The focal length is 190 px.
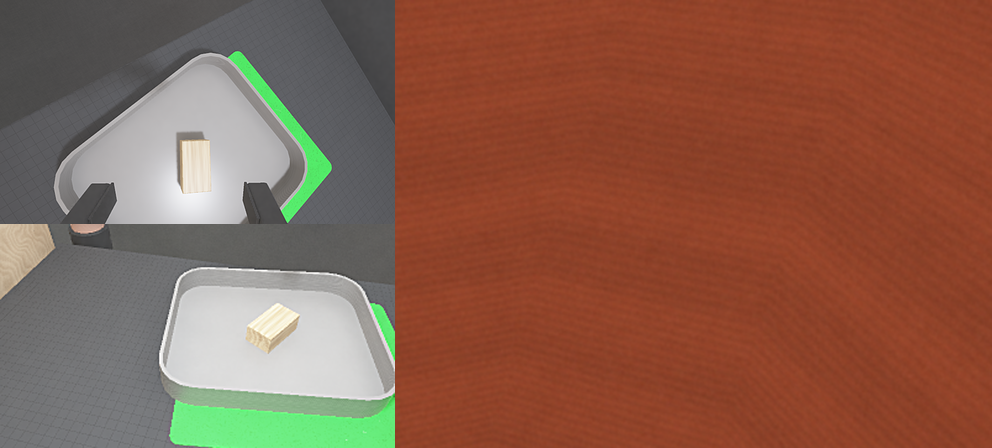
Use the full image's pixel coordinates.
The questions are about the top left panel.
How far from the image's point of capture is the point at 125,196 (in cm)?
28.6

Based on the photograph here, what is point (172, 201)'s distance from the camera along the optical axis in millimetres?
299

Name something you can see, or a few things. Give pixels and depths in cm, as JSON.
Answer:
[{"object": "tray", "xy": [155, 150], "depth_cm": 30.1}, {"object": "block", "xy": [195, 166], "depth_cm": 28.0}]

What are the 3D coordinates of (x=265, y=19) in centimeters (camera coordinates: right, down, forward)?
(13.4, -18.0, 37.1)

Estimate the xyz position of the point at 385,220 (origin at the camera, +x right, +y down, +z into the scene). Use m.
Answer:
(0.379, 0.219, 0.381)

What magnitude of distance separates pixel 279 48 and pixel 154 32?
0.92m

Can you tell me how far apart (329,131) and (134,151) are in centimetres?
37.0

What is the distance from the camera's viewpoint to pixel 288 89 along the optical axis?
36.6 cm

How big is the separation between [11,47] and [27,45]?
0.07 m

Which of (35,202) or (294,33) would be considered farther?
(294,33)

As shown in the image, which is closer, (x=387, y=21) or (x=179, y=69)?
(x=179, y=69)

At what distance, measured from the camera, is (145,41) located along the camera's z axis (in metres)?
1.10

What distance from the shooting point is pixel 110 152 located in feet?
0.94

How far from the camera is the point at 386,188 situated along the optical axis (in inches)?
15.31

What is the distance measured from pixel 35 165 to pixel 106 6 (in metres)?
1.09

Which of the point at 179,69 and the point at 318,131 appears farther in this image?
the point at 318,131

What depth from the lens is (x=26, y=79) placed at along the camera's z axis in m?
0.96

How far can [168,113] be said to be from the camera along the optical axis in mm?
311
